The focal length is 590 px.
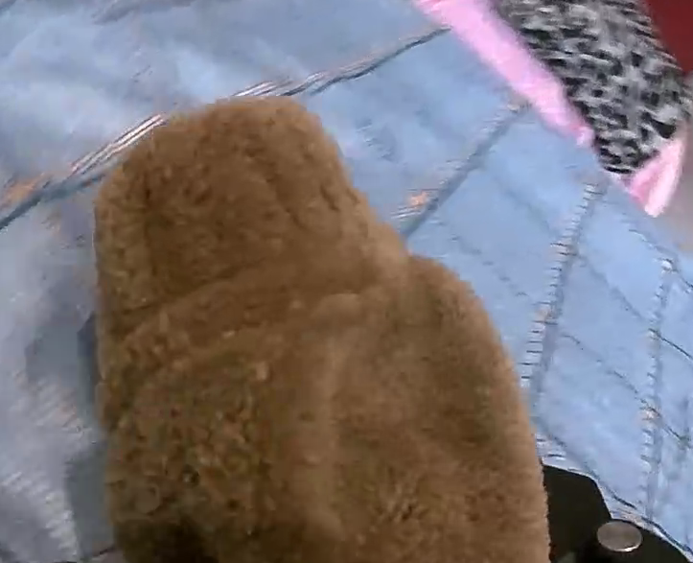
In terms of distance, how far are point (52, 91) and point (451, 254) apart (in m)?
0.28

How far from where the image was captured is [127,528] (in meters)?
0.06

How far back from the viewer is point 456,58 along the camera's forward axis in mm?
616

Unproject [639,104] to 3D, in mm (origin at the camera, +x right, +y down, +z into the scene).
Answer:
(517, -321, 925)

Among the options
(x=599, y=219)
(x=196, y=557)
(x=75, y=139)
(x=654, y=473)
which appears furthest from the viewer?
(x=599, y=219)

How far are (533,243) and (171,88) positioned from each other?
0.33 metres

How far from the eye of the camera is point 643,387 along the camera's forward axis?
0.45 metres

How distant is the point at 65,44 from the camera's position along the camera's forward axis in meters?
0.29

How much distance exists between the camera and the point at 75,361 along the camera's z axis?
8.16 inches

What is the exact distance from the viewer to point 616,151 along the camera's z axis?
0.96 metres

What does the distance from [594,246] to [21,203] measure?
51.5 centimetres

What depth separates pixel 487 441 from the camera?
0.223 ft

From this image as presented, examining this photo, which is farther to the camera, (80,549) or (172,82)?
(172,82)

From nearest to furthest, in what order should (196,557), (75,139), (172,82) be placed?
(196,557) → (75,139) → (172,82)

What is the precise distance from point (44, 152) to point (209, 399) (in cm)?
24.5

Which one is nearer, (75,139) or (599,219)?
(75,139)

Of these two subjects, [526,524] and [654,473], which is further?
[654,473]

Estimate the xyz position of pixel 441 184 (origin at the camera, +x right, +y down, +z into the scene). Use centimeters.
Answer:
(7.5, -7.7, 46.0)

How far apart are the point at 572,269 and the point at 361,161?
235mm

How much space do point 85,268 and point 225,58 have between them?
21.8 cm

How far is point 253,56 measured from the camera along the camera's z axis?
420mm

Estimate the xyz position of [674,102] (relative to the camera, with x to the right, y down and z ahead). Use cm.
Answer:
(59.7, -33.7, 93.1)

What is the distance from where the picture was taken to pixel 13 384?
18.7 centimetres
